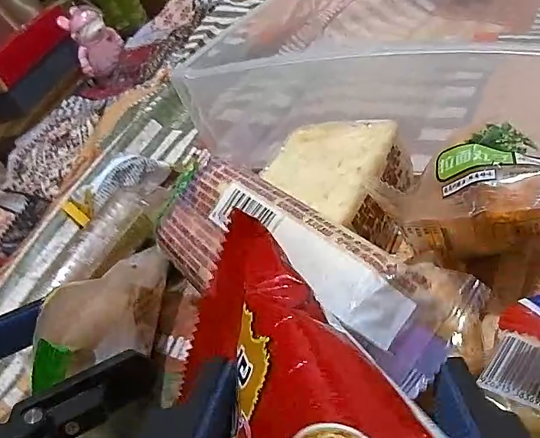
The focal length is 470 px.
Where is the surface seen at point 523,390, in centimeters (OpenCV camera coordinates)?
(6.5, 4.4, 10.4)

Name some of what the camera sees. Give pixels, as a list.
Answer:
- clear rectangular plastic container [499,70]

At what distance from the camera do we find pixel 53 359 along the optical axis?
16.4 cm

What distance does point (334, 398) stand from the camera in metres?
0.080

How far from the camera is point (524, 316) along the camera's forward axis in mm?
99

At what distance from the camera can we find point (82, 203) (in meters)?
0.333

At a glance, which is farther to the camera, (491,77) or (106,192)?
(106,192)

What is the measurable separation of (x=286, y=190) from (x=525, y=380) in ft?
0.392

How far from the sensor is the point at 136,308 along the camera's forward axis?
0.185 m

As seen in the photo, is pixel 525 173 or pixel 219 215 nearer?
pixel 525 173

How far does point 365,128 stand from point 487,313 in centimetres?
9.7

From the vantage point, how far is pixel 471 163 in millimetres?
136

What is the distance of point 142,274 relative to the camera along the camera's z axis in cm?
20.3

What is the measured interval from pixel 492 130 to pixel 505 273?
5.2cm

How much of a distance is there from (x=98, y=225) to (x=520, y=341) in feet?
0.766

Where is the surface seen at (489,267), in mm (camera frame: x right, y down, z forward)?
(78, 17, 155)

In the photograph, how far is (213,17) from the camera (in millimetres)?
684

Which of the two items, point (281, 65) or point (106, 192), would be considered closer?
point (281, 65)
